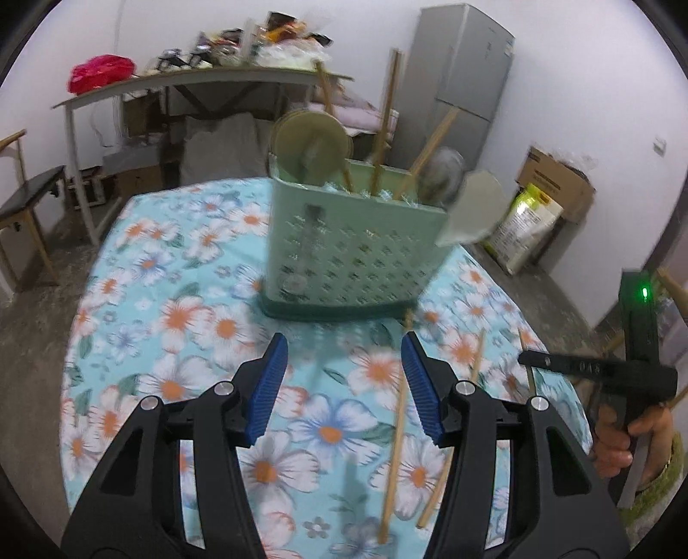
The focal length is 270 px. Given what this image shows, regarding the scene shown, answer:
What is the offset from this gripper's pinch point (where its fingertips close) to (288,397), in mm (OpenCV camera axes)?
(-45, 63, 59)

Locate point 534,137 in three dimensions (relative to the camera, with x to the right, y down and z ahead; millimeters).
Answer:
(1453, -1047, 1448)

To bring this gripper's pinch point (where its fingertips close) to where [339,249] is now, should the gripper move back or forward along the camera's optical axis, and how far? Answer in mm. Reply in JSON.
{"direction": "forward", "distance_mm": 69}

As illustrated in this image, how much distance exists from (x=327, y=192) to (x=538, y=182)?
5.679ft

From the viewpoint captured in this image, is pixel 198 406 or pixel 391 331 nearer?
pixel 198 406

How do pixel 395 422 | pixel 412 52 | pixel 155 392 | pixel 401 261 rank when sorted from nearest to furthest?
1. pixel 155 392
2. pixel 395 422
3. pixel 401 261
4. pixel 412 52

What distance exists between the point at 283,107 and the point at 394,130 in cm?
100.4

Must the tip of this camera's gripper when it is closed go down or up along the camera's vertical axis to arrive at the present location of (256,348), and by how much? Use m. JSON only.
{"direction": "down", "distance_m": 0.029}

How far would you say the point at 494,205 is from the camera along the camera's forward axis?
0.664 ft

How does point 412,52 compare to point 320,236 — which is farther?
point 412,52

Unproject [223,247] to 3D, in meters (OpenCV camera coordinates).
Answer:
(-0.144, -0.031, 0.287)

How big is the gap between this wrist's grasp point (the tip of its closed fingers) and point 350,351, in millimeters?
112

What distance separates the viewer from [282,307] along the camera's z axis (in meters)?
0.242

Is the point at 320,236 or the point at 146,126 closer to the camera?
the point at 320,236

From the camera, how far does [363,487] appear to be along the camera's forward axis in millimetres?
146

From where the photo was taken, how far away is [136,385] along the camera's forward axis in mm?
146

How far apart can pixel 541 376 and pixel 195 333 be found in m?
0.390

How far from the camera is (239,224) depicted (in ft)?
1.050

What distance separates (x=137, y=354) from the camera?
0.558 feet

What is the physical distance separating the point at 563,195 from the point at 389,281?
159.0cm

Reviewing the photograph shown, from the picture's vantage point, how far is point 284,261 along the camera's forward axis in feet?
0.667

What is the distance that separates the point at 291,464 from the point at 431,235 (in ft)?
0.683

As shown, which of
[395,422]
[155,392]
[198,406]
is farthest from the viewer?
[395,422]

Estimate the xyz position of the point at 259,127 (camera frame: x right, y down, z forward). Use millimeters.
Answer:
(-485, -826, 1269)

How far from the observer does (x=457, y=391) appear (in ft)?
0.235

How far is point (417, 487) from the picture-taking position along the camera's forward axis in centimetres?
14.9

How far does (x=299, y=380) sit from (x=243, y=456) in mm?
80
